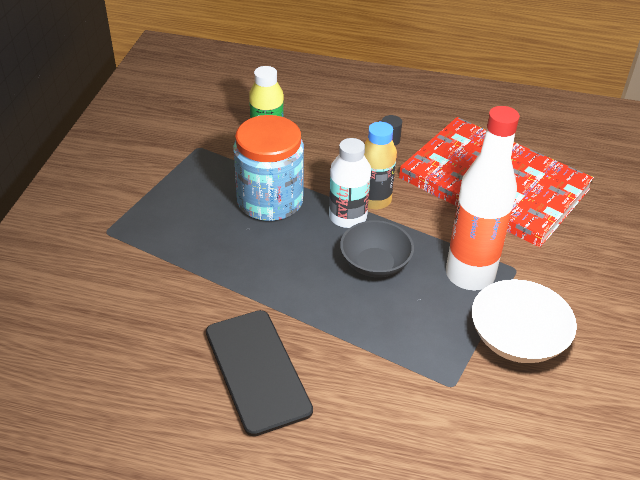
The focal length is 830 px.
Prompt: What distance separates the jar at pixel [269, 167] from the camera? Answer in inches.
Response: 39.0

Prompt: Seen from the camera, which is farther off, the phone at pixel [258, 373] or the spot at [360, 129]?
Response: spot at [360, 129]

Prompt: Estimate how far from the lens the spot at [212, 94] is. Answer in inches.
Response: 49.5

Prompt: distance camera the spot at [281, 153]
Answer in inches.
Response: 38.7

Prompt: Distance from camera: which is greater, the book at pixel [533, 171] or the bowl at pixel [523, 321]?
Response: book

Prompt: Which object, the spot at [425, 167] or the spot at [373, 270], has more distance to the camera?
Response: spot at [425, 167]

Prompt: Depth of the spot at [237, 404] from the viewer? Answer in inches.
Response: 33.4

